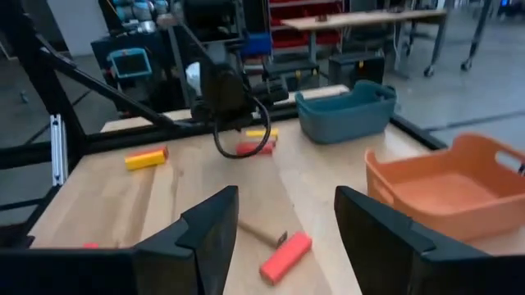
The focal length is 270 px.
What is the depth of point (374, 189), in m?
0.37
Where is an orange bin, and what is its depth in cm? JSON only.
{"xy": [451, 188], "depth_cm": 41.6}
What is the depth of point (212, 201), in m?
0.09
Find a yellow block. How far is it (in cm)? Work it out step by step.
Pixel: (150, 159)
Edge pixels: (125, 164), (165, 156)
Apparent span = sqrt((165 - 125)**2 + (164 - 156)**2) = 41 px
Real span ~ 7.9 cm
Depth = focal length * real span / apparent span = 270 * 7.9 / 41 = 52.0 cm
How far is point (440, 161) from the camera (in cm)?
42.4
